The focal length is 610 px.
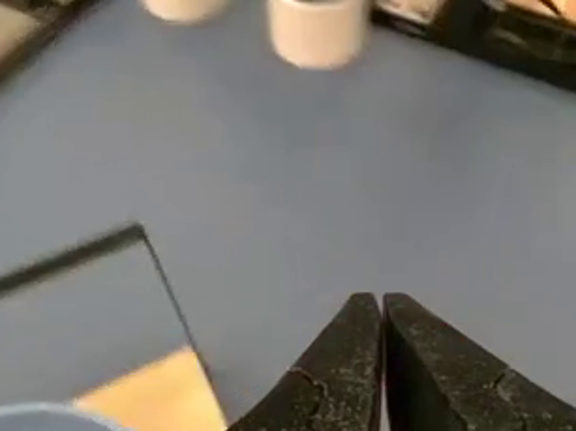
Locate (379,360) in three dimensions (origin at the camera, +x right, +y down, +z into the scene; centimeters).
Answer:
(1.2, 1.9, 7.9)

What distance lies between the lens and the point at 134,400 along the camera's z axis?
38.7 centimetres

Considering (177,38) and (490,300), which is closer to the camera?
(490,300)

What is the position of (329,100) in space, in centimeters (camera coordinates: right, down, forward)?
(4.2, -11.5, 60.6)

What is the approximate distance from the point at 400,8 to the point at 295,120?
159 mm

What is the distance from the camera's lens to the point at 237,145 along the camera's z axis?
0.576 m

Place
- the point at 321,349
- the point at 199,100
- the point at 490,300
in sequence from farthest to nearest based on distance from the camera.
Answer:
the point at 199,100 → the point at 490,300 → the point at 321,349

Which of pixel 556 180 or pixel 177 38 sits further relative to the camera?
pixel 177 38

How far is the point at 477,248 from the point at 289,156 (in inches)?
7.41

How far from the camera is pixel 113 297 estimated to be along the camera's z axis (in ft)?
1.588

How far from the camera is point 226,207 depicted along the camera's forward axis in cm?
53.3

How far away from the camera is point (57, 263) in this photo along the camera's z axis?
0.505 meters

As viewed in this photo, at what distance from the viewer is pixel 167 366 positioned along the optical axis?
0.401 meters

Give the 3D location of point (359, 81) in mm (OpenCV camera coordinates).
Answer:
(74, -137, 620)

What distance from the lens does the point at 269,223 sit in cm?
52.0

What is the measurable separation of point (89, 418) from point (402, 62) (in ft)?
1.636

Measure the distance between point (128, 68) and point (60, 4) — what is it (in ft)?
0.443

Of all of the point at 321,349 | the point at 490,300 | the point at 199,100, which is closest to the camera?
the point at 321,349

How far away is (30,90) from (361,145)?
0.342 meters

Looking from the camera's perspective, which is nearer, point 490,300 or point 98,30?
point 490,300

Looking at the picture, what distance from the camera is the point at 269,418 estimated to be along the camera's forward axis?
6.3 centimetres

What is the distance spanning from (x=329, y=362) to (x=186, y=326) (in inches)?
15.92

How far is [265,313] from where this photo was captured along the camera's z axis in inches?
18.51
